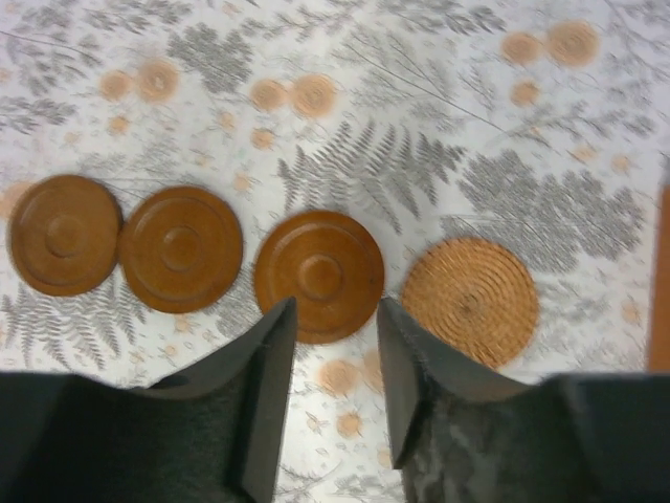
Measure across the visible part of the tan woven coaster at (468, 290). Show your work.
Actual span ≈ 10.2 cm
Opposite edges: (419, 260), (532, 330)
Apparent span = √((532 - 419)² + (330 - 260)²) = 133 px
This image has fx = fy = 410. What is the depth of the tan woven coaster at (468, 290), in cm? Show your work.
Distance from the camera = focal length × actual span / apparent span = 410 × 10.2 / 133 = 31.4 cm
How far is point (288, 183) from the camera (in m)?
0.35
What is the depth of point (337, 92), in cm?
35.0
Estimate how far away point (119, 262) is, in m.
0.36
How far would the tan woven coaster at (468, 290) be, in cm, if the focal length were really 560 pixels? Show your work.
Distance from the camera = focal length × actual span / apparent span = 560 × 10.2 / 133 = 42.9 cm
